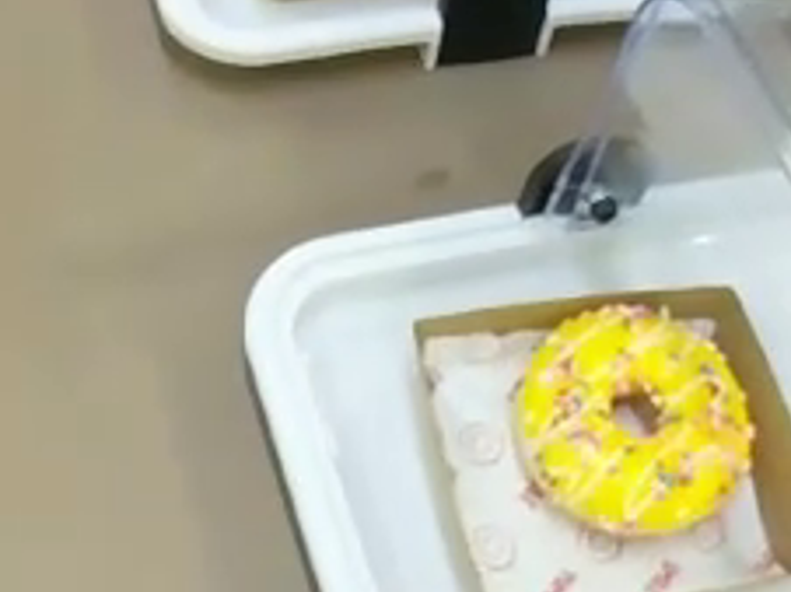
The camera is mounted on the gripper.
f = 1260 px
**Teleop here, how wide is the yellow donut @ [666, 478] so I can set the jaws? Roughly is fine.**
Somewhere near 93mm.

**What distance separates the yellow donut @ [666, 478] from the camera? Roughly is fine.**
Close to 475mm.

